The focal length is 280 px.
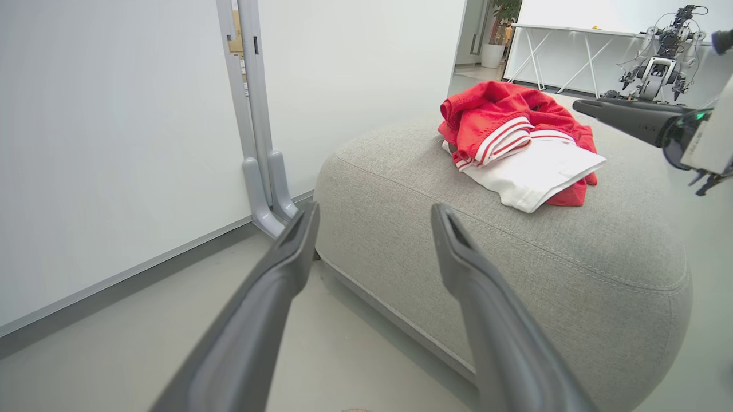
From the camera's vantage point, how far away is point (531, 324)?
0.201 ft

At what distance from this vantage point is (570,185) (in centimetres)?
32.1

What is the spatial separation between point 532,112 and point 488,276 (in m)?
0.39

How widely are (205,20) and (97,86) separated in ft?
0.71

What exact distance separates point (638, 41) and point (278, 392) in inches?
157.96

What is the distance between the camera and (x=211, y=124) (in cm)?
58.6

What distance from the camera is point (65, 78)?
0.39m

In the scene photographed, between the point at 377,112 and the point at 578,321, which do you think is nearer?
the point at 578,321

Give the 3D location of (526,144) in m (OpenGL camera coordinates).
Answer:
(0.204, 0.067, -0.357)

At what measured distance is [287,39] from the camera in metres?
0.64

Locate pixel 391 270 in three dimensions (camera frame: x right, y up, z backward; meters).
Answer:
(0.038, -0.115, -0.436)

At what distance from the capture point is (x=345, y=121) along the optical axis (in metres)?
0.88

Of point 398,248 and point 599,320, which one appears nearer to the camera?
point 599,320

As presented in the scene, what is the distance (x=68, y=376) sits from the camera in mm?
440

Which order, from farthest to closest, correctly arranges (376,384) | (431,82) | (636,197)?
(431,82) > (376,384) > (636,197)

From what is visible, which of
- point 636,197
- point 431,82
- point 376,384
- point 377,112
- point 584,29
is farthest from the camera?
point 584,29

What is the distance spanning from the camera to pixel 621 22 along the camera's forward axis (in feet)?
8.63

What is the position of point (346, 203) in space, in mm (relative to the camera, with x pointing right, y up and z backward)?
(-34, -12, -471)

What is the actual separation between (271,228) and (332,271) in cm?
23.1

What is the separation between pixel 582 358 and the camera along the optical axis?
291 millimetres

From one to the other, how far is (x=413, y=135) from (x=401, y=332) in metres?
0.39

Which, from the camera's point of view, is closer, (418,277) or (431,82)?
(418,277)

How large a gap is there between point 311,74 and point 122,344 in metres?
0.71
